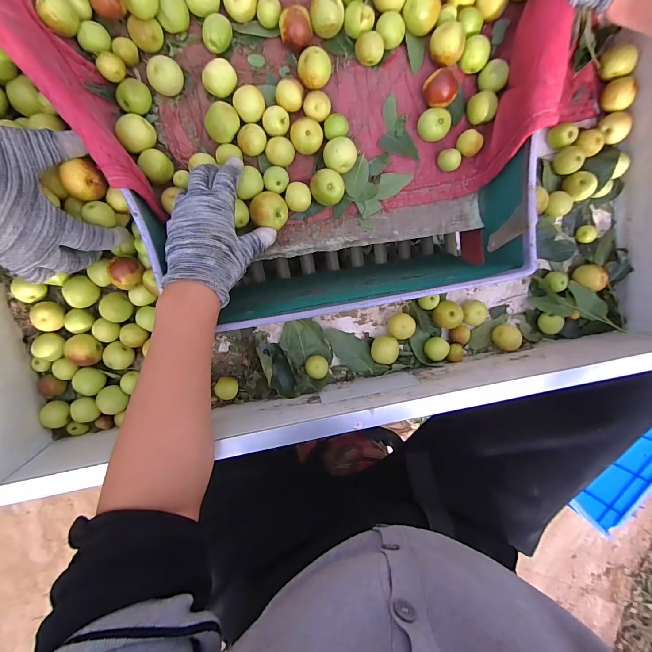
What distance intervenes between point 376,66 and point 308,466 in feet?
1.804

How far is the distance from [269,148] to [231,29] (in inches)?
4.64

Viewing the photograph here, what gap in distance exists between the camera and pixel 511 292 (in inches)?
19.02

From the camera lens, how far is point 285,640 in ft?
0.737

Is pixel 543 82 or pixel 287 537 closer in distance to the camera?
pixel 543 82

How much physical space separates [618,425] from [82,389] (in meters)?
0.621

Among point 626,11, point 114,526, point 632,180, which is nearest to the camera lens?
point 114,526

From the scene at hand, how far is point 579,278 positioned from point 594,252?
0.044m

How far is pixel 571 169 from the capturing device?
1.435 ft

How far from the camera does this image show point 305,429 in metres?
0.364

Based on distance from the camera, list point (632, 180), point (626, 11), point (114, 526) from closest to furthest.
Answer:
point (114, 526), point (626, 11), point (632, 180)

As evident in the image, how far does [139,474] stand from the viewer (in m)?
0.277

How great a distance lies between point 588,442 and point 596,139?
36.6 cm

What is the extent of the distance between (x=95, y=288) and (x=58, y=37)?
0.772 feet

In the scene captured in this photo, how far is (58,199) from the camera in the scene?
13.16 inches

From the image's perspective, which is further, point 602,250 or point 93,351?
point 602,250

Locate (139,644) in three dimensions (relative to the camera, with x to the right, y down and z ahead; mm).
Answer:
(-113, 194, 214)

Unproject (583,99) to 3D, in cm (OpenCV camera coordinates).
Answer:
(32.1, -28.3, 44.0)

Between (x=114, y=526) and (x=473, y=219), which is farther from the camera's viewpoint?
(x=473, y=219)

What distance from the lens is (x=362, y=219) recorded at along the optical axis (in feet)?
1.429

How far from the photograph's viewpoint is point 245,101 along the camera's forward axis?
36.7 centimetres

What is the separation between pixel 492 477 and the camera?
428 millimetres

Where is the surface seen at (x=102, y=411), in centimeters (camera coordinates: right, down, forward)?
(-26.2, 10.0, 41.2)
